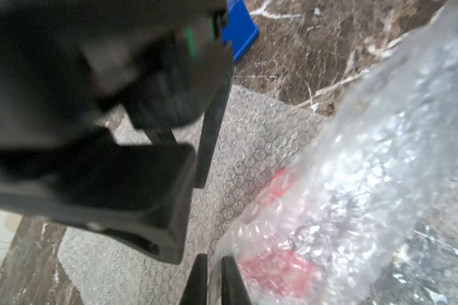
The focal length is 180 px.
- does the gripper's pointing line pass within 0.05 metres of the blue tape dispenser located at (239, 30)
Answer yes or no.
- No.
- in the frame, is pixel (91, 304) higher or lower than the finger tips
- Lower.
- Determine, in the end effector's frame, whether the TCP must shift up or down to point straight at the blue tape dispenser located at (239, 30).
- Up.
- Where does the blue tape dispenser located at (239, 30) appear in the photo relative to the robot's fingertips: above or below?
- Above.
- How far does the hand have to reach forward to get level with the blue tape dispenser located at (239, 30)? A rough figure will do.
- 15 centimetres.
